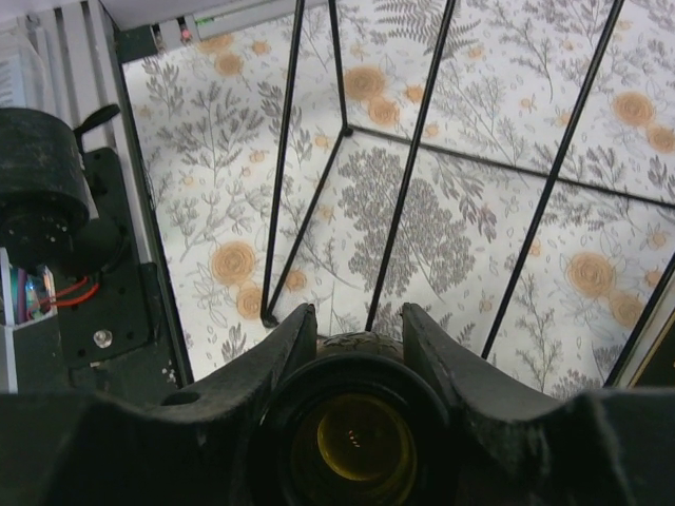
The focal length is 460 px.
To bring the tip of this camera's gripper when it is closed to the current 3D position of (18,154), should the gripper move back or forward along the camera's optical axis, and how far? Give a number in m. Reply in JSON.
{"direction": "forward", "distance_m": 0.136}

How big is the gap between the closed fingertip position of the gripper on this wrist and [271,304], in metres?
0.24

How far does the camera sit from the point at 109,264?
39.0 centimetres

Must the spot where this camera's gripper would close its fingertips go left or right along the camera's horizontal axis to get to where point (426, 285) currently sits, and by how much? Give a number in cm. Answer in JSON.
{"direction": "right", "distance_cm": 6.8}

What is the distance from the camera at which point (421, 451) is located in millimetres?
88

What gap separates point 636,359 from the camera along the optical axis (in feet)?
0.91

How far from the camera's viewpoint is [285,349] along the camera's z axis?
0.338 ft

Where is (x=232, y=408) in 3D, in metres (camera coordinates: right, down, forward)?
(-0.016, 0.023, 0.068)

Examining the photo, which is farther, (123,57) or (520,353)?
(123,57)

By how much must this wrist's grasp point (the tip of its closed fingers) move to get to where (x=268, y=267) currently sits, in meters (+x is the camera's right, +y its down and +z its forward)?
(-0.059, -0.009, 0.197)

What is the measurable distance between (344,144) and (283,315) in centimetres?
17.2

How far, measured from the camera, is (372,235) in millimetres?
399

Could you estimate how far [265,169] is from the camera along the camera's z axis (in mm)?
432

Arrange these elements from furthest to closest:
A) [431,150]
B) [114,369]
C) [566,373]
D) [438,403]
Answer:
[431,150] > [114,369] > [566,373] > [438,403]

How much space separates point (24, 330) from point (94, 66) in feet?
0.92

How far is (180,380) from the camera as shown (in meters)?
0.37

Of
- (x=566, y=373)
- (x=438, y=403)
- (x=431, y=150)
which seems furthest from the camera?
(x=431, y=150)

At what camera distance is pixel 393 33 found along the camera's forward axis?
48.1 cm

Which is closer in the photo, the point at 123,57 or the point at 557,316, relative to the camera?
the point at 557,316

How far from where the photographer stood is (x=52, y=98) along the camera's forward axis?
18.83 inches

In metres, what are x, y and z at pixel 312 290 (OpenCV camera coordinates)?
(-0.020, 0.032, 0.385)

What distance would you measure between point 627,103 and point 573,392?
28.7 centimetres

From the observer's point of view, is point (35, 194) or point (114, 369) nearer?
point (35, 194)

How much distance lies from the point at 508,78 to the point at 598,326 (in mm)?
256

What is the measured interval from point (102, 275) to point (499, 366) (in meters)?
0.34

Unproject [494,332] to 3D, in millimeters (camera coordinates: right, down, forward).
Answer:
(123, 63, 351)

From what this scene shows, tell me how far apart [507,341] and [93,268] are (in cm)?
34.2
